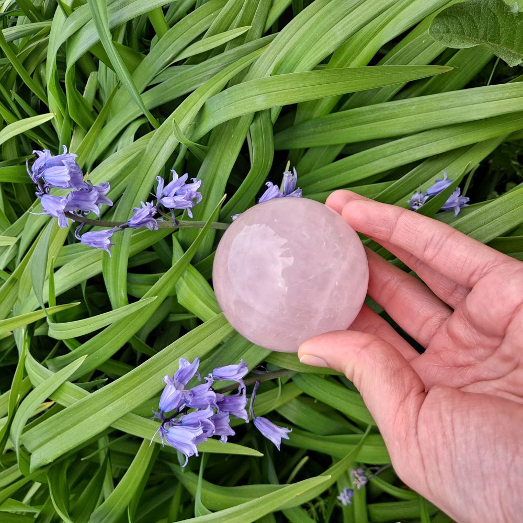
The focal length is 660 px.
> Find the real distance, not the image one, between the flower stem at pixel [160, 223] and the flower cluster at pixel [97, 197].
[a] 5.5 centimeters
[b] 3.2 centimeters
b
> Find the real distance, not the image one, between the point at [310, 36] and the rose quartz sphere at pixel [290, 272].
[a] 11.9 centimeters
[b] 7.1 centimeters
a
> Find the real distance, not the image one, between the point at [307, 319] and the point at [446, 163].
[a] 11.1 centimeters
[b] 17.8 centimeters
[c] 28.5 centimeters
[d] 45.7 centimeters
a
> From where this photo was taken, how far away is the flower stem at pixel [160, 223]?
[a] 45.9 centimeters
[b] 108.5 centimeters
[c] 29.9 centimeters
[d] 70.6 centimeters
c
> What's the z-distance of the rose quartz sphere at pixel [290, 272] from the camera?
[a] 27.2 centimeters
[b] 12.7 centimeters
a
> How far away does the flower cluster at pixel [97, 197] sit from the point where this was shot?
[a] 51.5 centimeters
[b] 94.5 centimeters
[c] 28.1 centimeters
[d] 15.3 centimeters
c
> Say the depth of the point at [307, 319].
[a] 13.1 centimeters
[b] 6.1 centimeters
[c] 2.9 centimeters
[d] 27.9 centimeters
d
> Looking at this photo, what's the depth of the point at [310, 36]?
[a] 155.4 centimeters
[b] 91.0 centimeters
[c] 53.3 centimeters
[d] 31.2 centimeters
d
